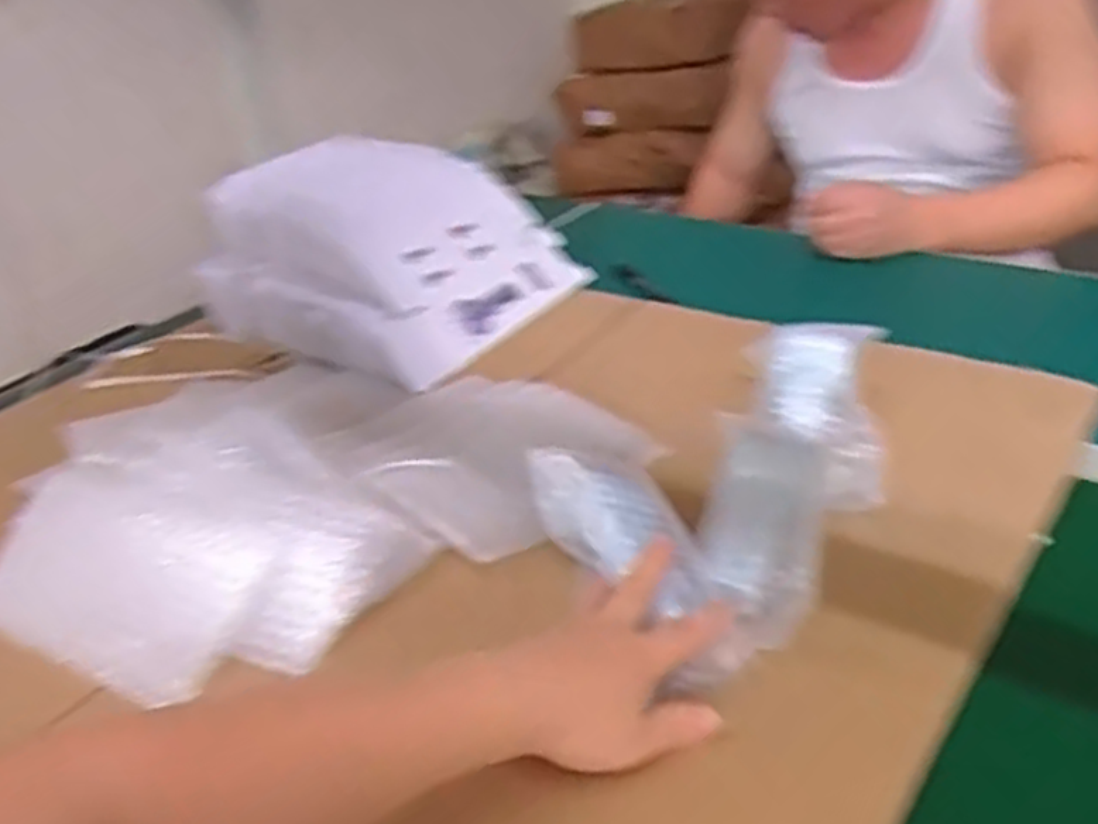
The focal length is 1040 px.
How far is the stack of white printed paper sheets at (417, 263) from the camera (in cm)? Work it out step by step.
Edge pixels: (206, 192), (557, 301)
Real size ~ 38.4 cm
Apparent size = sqrt((557 - 206)**2 + (301 - 192)**2) = 368 px
Depth = focal length * real size / apparent size = 1040 * 38.4 / 368 = 108.5 cm
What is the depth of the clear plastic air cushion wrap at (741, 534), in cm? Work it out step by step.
Edge pixels: (535, 507), (886, 332)
Real size ~ 27.8 cm
Apparent size = sqrt((886 - 535)**2 + (507 - 332)**2) = 392 px
Depth = focal length * real size / apparent size = 1040 * 27.8 / 392 = 73.8 cm
